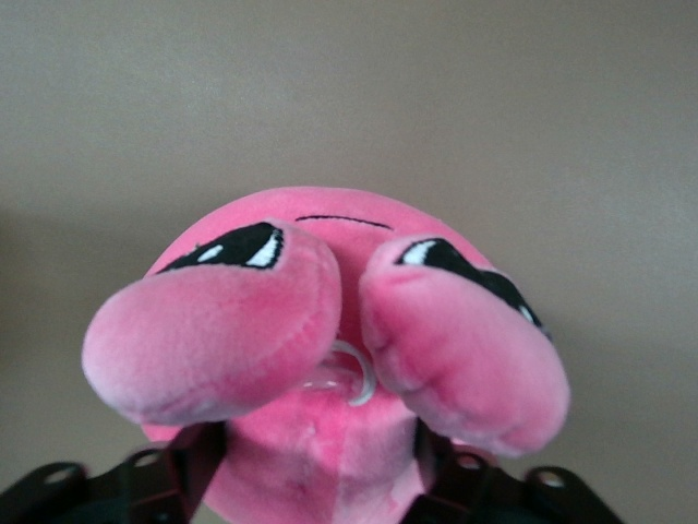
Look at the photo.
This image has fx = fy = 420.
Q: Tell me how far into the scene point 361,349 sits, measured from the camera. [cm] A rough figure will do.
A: 14cm
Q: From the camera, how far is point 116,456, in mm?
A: 279mm
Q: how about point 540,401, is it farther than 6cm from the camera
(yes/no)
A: yes
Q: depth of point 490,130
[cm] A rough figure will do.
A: 25cm
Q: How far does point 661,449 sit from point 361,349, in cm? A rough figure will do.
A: 24cm
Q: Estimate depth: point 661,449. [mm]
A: 263mm
